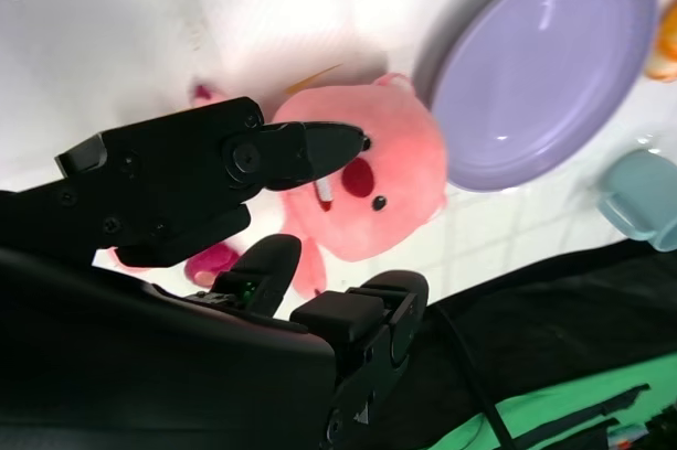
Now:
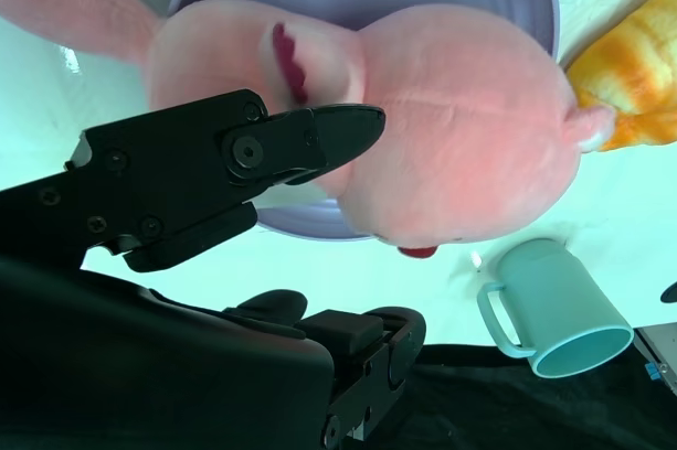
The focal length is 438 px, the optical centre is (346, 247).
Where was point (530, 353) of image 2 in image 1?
[652, 234]
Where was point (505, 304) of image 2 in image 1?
[621, 206]
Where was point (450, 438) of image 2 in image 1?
[561, 339]
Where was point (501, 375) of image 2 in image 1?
[589, 280]
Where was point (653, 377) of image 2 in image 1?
out of view
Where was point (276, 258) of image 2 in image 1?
[452, 213]
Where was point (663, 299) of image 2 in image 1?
out of view
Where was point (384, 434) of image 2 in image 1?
[507, 348]
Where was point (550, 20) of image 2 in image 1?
[652, 7]
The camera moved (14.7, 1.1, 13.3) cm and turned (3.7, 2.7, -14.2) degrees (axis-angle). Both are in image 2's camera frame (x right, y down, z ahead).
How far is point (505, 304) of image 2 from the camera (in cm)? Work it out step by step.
Match in image 1: (621, 206)
Lens distortion: small
Without the rotation = (621, 206) rotated by (-3.7, -2.7, 14.2) degrees = (592, 299)
Shift in x = 592 - 505 = 87 px
Pixels from centre = 592 - 346 = 246 px
Depth = (focal length × move right - pixels from centre × move ahead) / shift = (438 × 14.7 - 246 × 13.3) / 87 = (6438.6 - 3271.8) / 87 = 3166.8 / 87 = 36.4 cm
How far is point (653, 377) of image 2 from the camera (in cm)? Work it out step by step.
Match in image 1: out of view, so can't triangulate
Estimated depth ≈ 84.1 cm
